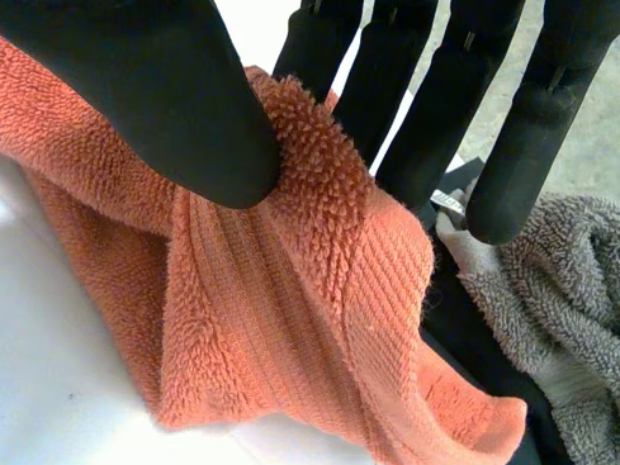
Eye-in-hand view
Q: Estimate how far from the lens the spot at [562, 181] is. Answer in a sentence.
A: The z-distance from the camera to the spot at [562, 181] is 25.0 inches.
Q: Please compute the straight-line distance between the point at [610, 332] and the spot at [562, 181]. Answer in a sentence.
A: Measured point to point, the point at [610, 332] and the spot at [562, 181] are 19.1 inches apart.
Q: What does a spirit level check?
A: Whether a surface is level or plumb.
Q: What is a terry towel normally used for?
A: It is used for drying things by soaking up water.
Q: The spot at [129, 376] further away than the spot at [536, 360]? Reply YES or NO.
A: NO.
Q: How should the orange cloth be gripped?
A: Pinch a fold gently but firmly.
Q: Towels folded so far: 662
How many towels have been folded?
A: So far, 662 towels have been folded.
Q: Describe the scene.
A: A black robotic hand is at an orange terry cloth with a ribbed band, over a white surface. A grey terry cloth lies to the right, next to something black. A speckled grey surface shows in the upper right.
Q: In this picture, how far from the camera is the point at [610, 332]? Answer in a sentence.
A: Looking through the camera, the point at [610, 332] is about 8.2 inches away.
